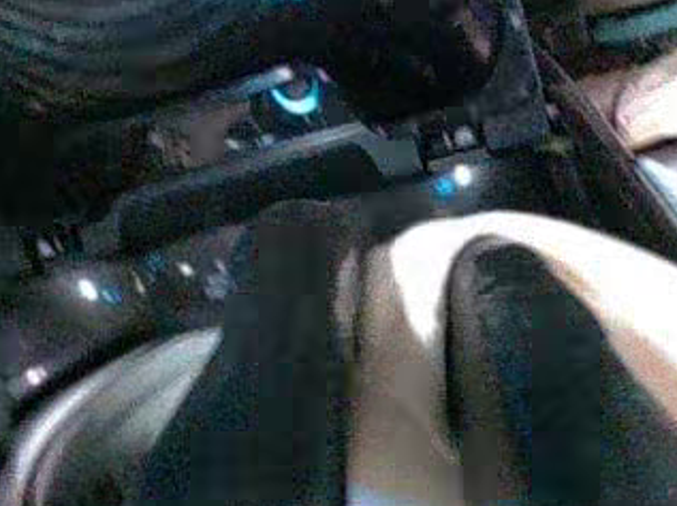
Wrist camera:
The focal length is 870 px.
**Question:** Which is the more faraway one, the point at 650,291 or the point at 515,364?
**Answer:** The point at 650,291.

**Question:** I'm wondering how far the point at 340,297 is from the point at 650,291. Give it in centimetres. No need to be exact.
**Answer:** 5 cm.

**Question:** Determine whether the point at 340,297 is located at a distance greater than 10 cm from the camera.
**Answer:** No.

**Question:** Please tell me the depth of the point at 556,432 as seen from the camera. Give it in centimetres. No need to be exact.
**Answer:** 7 cm.

